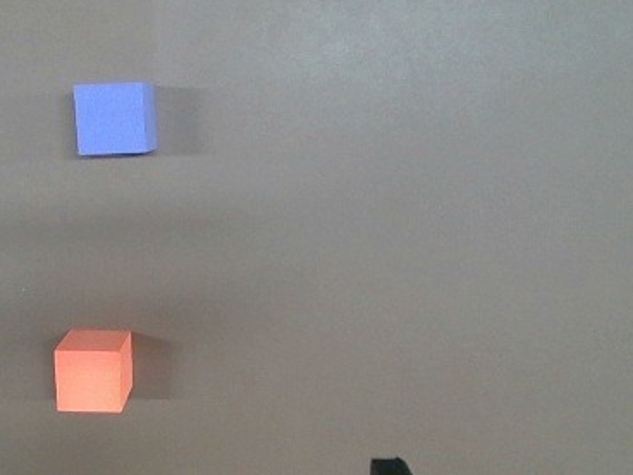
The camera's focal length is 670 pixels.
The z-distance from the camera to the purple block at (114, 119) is 576 mm.
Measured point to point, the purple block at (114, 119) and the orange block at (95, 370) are 233 mm apart.
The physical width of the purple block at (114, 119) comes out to 72 mm.
